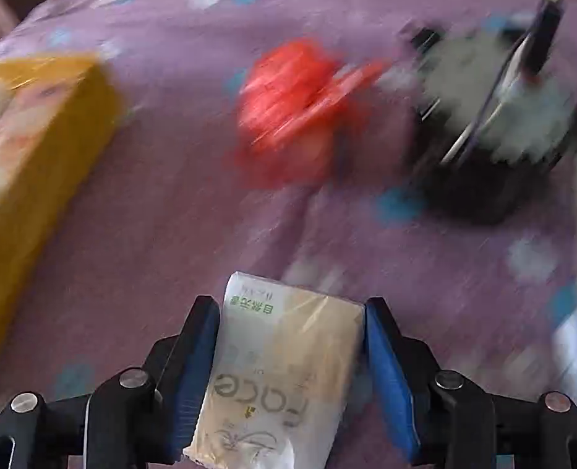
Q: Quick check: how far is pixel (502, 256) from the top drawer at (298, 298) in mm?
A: Not in this picture.
Q: Range to pixel (350, 463) in mm?
A: 108 mm.
Q: Can you estimate how far the cloth at (169, 28) is from pixel (73, 228) in mm?
A: 158 mm.
Q: Find the real distance, not the image one, between pixel (401, 209) and pixel (154, 302). In mm, please.
A: 106 mm.
